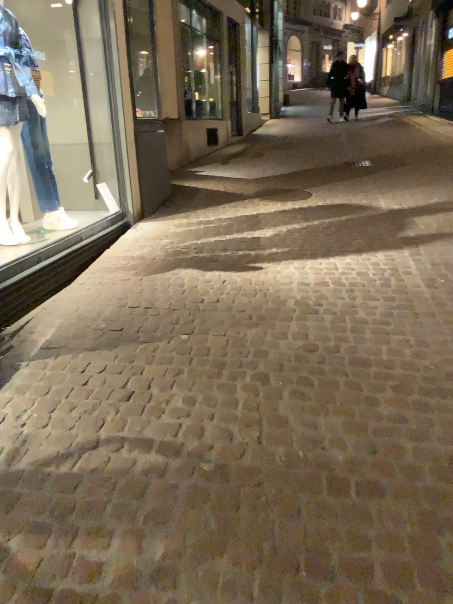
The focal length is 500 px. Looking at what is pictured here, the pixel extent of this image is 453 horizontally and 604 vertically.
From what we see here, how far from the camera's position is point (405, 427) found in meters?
2.02

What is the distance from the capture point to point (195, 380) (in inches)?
93.6

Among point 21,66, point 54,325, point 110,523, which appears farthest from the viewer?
point 21,66

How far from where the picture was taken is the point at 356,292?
3.27 m

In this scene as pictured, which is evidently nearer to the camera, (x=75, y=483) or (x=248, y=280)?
(x=75, y=483)

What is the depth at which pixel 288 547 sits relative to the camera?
1502 mm

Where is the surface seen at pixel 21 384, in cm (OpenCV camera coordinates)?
(-98, 43, 239)

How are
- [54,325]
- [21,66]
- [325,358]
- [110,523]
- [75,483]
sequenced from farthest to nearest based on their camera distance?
[21,66]
[54,325]
[325,358]
[75,483]
[110,523]

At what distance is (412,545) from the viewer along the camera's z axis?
4.90 feet

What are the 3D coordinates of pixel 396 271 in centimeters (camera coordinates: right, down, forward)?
(122, -17, 357)

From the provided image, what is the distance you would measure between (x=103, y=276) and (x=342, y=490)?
8.20 ft

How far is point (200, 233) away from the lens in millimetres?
4598

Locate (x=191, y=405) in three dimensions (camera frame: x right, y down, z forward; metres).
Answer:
(-0.15, 0.48, 2.19)

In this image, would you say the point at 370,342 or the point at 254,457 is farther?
the point at 370,342

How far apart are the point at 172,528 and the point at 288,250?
2.85 meters

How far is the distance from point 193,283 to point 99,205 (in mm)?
1880

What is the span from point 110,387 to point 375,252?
2500mm

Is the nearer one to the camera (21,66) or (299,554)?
(299,554)

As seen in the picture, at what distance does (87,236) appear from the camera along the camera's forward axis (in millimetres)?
4188

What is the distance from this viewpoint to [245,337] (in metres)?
2.75

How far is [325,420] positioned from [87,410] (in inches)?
40.5

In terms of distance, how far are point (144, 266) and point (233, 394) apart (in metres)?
1.83

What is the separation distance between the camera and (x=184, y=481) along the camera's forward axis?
69.7 inches
